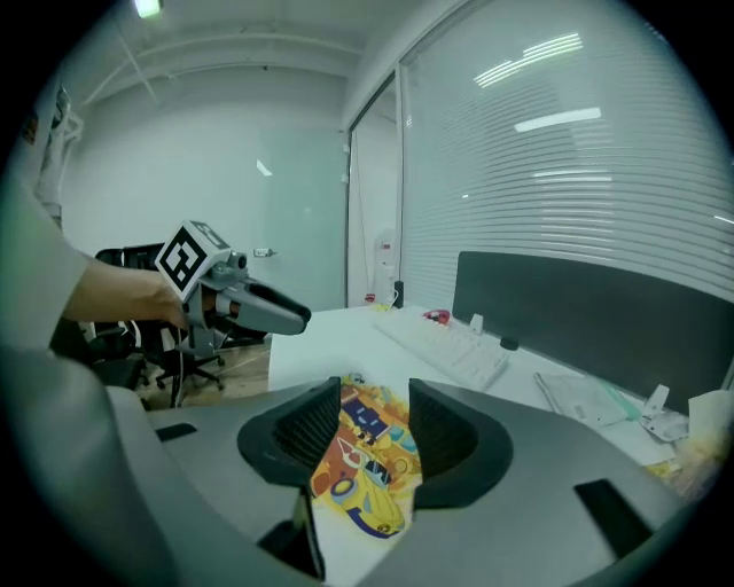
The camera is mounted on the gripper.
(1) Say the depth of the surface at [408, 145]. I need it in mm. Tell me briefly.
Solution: 733 millimetres or so.
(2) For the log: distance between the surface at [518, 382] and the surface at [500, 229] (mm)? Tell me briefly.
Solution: Looks like 425 millimetres.
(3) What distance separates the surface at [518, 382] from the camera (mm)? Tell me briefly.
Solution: Approximately 266 millimetres.
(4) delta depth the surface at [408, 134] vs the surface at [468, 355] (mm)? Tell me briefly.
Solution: 392 millimetres behind.
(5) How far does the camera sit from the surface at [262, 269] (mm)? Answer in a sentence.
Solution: The depth is 1534 millimetres.
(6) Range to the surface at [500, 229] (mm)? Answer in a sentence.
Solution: I'd say 437 millimetres.
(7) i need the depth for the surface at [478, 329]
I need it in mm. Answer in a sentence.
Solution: The surface at [478, 329] sits about 492 millimetres away.
